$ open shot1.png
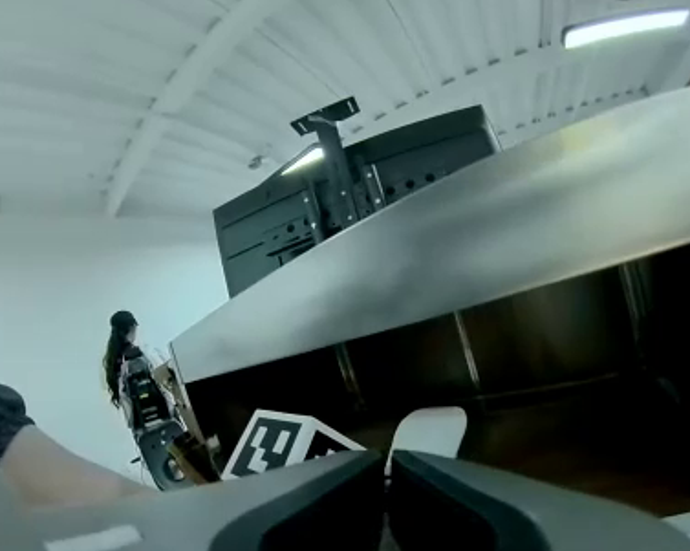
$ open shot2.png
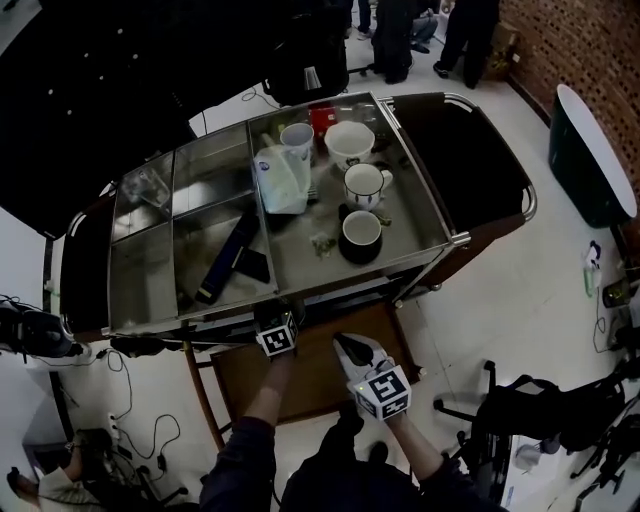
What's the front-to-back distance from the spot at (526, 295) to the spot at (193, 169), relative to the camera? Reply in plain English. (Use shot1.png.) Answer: The distance from the camera to the spot at (193, 169) exceeds that to the spot at (526, 295) by 202.9 cm.
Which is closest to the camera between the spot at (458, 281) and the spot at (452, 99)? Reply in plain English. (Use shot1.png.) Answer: Checking the spot at (458, 281) against the spot at (452, 99), the one with less depth is the spot at (458, 281).
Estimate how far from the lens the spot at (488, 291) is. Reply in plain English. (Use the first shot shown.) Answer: The scene depth at the spot at (488, 291) is 13.8 cm.
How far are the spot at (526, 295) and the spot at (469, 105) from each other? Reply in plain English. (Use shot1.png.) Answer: The estimated distance from the spot at (469, 105) to the spot at (526, 295) is 304.3 cm.
